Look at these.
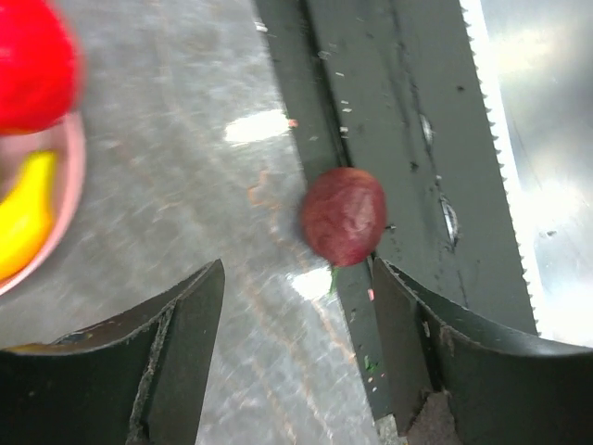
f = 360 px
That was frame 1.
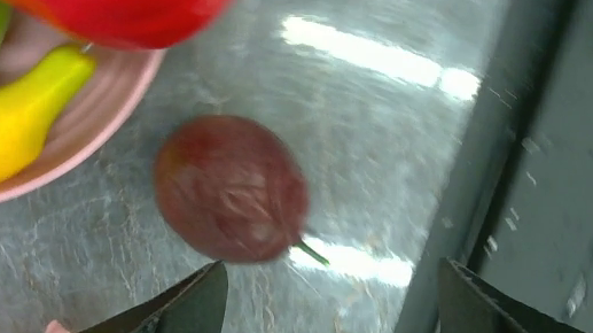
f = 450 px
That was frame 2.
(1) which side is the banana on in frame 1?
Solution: left
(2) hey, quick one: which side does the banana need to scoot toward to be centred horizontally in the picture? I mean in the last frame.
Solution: right
